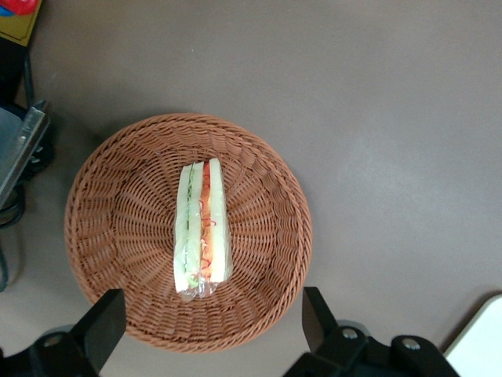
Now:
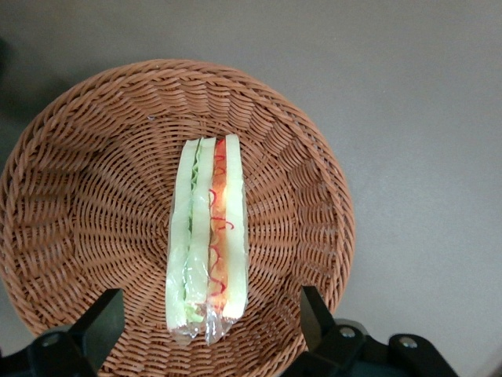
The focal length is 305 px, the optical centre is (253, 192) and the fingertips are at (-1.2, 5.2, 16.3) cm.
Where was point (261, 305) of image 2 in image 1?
[256, 281]
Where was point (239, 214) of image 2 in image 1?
[220, 214]
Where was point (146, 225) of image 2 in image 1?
[164, 229]
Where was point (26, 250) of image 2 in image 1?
[86, 254]
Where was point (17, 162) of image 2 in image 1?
[75, 196]
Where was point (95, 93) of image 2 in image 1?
[117, 144]
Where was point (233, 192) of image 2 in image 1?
[215, 200]
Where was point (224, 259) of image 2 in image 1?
[209, 245]
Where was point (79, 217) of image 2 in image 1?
[118, 229]
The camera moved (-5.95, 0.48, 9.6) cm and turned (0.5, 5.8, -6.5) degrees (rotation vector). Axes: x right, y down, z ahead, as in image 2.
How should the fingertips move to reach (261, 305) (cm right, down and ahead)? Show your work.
Same point in image 1: (256, 281)
Lens distortion: small
With the camera's turn undone = (256, 281) rotated by (-0.5, -5.8, 6.5) degrees = (215, 282)
Shift in x = 215 - 261 = -46 px
Pixels from centre = 215 - 253 = -38 px
Depth = (focal length · move right - pixels from centre · move ahead) / shift = (305 · (-5.95) - (-38) · 9.6) / (-46) = (-1814.75 - (-364.8)) / (-46) = -1449.95 / (-46) = 31.5 cm
Right of the camera = (x - centre x) · depth / focal length = (261 - 253) · 31.5 / 305 = 0.8 cm
Down from the camera = (y - centre y) · depth / focal length = (305 - 192) · 31.5 / 305 = 11.7 cm
From the fingertips = (right, down, depth) - fingertips = (0.8, 11.7, 31.5) - (-1.2, 5.2, 16.3) = (2.0, 6.5, 15.2) cm
Between the fingers? no
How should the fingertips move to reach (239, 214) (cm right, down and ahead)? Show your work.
Same point in image 1: (220, 214)
Lens distortion: small
With the camera's turn undone = (220, 214) rotated by (-0.5, -5.8, 6.5) degrees = (186, 211)
Shift in x = 186 - 239 = -53 px
Pixels from centre = 186 - 253 = -67 px
Depth = (focal length · move right - pixels from centre · move ahead) / shift = (305 · (-5.95) - (-67) · 9.6) / (-53) = (-1814.75 - (-643.2)) / (-53) = -1171.55 / (-53) = 22.1 cm
Right of the camera = (x - centre x) · depth / focal length = (239 - 253) · 22.1 / 305 = -1.0 cm
Down from the camera = (y - centre y) · depth / focal length = (214 - 192) · 22.1 / 305 = 1.6 cm
From the fingertips = (right, down, depth) - fingertips = (-1.0, 1.6, 22.1) - (-1.2, 5.2, 16.3) = (0.2, -3.6, 5.8) cm
Between the fingers? no
